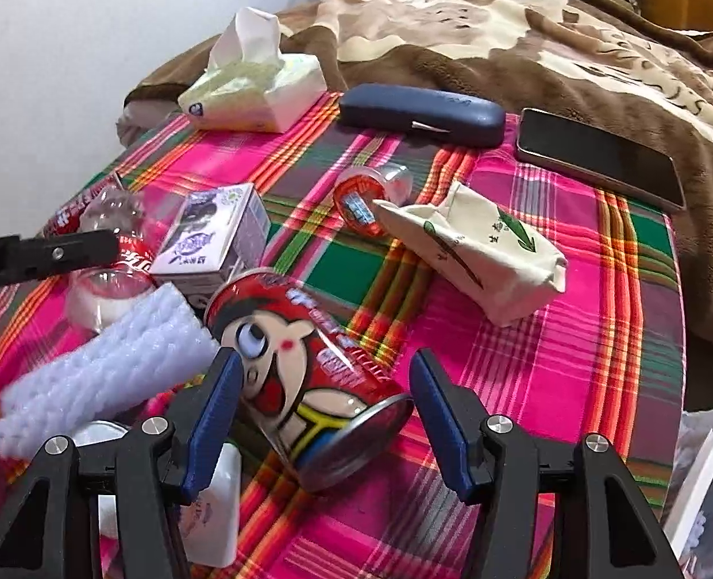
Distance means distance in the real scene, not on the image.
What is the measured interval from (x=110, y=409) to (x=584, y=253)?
249 mm

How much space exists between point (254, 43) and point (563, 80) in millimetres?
397

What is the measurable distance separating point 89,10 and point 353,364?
1.528m

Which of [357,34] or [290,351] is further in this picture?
[357,34]

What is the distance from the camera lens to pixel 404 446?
5.53 inches

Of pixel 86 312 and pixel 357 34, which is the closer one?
pixel 86 312

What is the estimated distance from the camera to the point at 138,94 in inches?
22.55

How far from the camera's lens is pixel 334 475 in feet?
0.390

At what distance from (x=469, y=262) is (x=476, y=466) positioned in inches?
3.72

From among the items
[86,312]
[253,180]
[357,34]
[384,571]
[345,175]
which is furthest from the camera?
[357,34]

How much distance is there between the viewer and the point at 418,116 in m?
0.257

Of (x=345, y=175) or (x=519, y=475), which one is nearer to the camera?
(x=519, y=475)

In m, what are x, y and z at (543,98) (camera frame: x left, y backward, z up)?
(-0.246, -0.357, 0.235)

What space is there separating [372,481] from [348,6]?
1.071 metres

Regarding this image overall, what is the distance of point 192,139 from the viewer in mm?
343

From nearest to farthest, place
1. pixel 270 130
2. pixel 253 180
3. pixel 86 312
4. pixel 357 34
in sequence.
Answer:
pixel 86 312
pixel 253 180
pixel 270 130
pixel 357 34

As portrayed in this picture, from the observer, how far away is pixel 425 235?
15.6cm

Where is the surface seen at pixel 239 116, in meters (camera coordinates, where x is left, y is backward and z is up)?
(0.112, -0.303, 0.169)

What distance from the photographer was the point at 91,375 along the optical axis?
94mm

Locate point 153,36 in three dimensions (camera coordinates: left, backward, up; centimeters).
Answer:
(81.6, -100.1, 104.3)

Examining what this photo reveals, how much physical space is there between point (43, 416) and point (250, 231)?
0.150 meters

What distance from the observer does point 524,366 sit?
153 millimetres

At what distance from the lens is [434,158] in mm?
252
